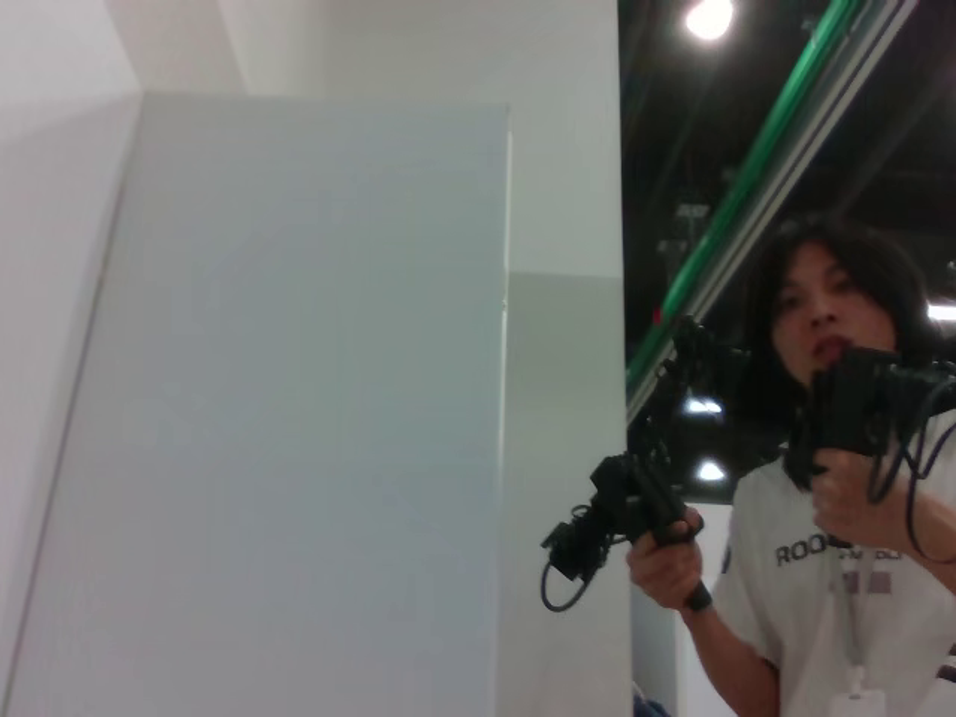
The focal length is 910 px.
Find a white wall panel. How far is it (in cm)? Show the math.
Position in the image: (300, 420)
Edge pixels: (72, 405), (500, 420)
Apparent span = √((500 − 72)² + (420 − 405)²) = 428 px
Physical span ≈ 38.0 cm
Distance from the camera = focal length × physical span / apparent span = 910 × 38.0 / 428 = 80.8 cm
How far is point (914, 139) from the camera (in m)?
4.205
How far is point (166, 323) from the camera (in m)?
0.841
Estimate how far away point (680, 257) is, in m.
5.831
